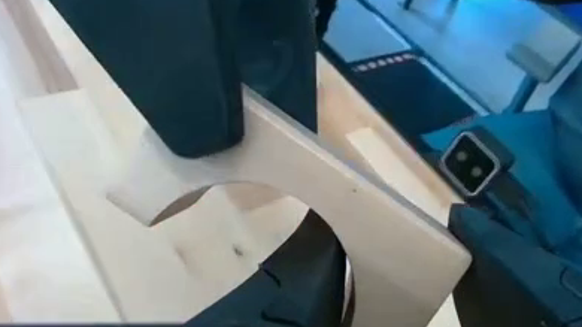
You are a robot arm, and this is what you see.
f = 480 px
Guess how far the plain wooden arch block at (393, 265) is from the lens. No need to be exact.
0.08 metres
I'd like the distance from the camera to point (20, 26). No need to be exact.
0.42 metres
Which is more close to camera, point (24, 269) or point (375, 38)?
point (24, 269)
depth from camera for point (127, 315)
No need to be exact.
0.28 metres
